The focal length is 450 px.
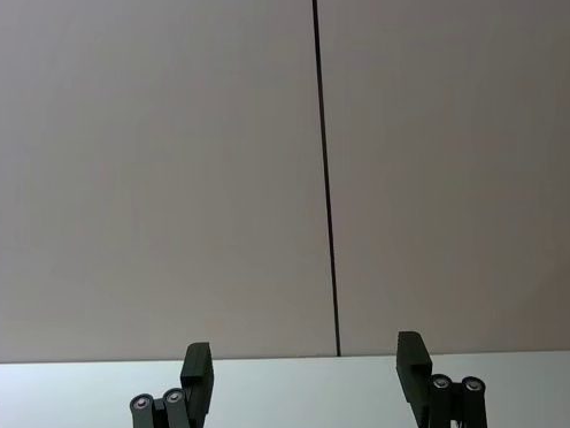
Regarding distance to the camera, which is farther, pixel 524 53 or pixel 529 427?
pixel 529 427

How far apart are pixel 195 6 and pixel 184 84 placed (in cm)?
7.2

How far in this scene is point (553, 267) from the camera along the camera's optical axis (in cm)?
47.8

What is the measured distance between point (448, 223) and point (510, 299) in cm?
12.1

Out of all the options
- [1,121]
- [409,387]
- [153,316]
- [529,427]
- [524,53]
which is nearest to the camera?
[409,387]

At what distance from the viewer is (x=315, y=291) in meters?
0.524

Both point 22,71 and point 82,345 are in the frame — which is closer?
point 22,71

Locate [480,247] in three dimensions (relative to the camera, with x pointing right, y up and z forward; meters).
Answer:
(0.210, -0.036, 0.479)

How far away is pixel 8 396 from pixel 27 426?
6.9 cm

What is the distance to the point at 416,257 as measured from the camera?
1.613ft

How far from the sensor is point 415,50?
411 millimetres

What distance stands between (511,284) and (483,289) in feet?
0.101

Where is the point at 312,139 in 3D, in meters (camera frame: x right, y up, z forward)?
(0.027, 0.074, 0.455)

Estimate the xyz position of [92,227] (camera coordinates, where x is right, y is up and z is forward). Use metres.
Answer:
(-0.222, -0.015, 0.524)

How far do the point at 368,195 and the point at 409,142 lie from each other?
6.8 centimetres

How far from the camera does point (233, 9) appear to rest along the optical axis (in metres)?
0.417

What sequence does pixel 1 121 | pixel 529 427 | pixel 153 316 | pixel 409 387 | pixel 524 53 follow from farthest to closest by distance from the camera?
pixel 153 316 → pixel 1 121 → pixel 529 427 → pixel 524 53 → pixel 409 387

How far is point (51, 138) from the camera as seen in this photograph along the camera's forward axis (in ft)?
1.598

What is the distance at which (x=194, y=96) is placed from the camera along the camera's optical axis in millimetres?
452

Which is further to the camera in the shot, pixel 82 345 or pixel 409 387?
pixel 82 345

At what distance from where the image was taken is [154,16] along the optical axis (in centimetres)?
42.7

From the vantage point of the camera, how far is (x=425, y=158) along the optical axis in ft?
1.472

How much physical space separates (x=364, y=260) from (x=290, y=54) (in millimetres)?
230
